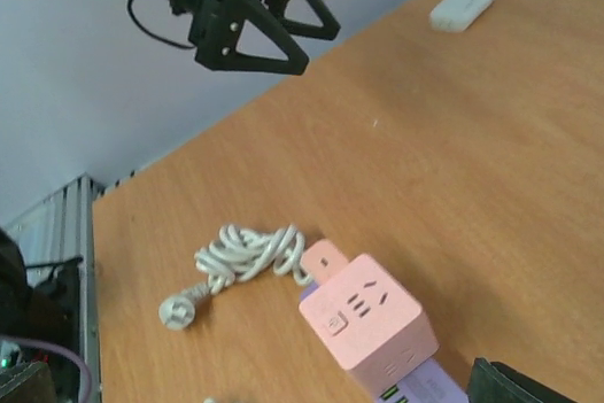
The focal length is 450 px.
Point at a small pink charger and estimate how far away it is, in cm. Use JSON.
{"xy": [368, 319], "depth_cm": 27.2}
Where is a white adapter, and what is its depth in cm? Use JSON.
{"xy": [467, 1], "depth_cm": 55.1}
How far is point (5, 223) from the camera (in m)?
0.780
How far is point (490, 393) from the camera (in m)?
0.085
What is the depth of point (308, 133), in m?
0.560
